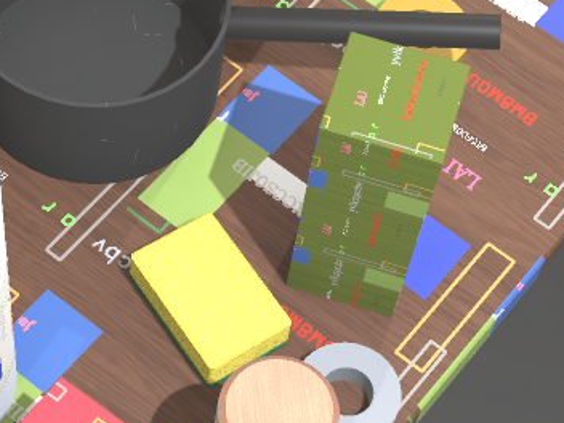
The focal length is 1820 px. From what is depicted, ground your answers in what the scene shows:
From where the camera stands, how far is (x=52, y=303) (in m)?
1.125

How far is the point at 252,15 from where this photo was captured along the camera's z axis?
1128mm

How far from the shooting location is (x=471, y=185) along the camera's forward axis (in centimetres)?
119.6

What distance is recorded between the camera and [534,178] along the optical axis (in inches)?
47.36

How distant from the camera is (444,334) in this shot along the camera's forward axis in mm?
1140

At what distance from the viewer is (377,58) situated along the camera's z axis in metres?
1.010

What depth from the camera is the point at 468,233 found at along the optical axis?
3.864 ft

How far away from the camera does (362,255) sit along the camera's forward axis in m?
1.087
